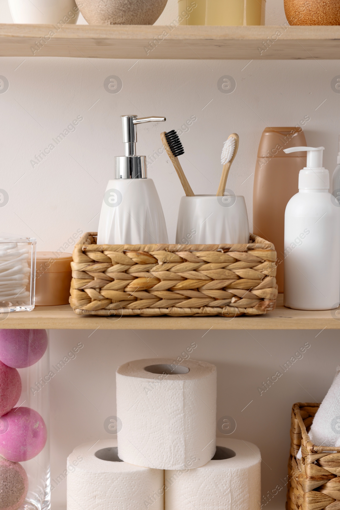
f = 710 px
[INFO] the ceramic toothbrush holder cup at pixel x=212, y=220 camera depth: 30.8 inches
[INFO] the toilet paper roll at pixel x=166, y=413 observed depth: 31.3 inches
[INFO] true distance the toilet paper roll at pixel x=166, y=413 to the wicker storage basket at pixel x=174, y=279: 6.3 inches
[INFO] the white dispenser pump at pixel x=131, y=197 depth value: 30.6 inches
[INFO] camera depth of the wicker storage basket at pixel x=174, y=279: 29.4 inches
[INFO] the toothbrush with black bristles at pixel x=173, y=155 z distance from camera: 31.8 inches
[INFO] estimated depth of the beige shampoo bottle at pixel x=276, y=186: 34.5 inches
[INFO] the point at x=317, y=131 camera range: 35.8 inches
